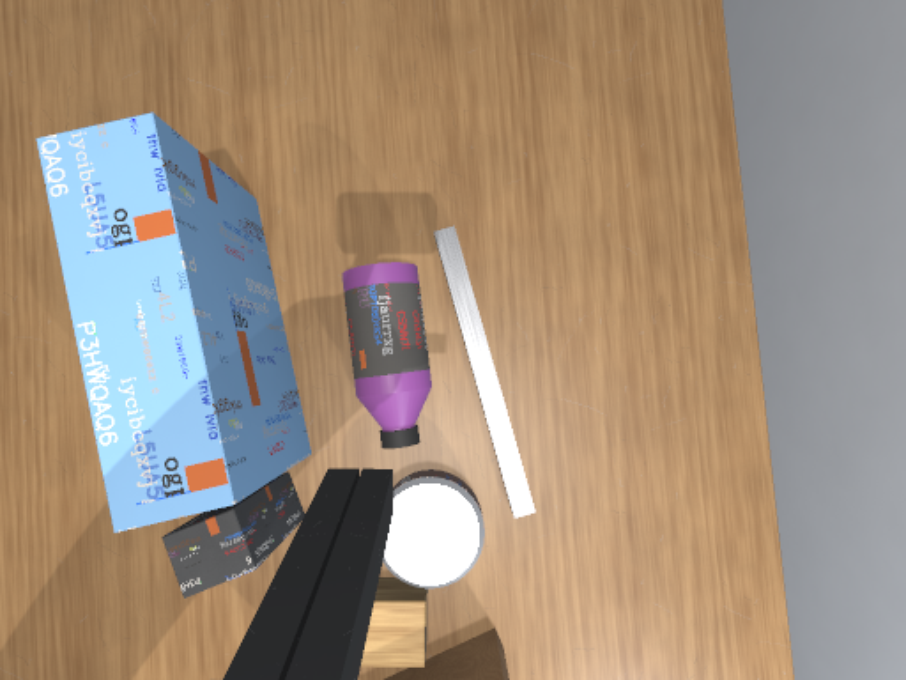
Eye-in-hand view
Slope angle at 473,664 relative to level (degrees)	90 deg
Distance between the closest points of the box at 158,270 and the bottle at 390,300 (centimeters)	5 centimeters
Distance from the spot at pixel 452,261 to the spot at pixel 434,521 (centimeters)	21 centimeters
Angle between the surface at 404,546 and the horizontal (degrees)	0 deg
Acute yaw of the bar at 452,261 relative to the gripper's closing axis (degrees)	73 deg
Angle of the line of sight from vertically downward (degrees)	3 deg
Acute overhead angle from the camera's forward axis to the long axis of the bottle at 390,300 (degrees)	12 deg
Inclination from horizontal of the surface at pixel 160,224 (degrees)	0 deg
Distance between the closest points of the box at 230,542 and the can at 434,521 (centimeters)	6 centimeters
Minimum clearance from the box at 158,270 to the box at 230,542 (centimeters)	1 centimeter
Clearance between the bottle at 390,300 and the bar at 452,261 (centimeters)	2 centimeters
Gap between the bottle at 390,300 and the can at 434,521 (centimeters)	3 centimeters
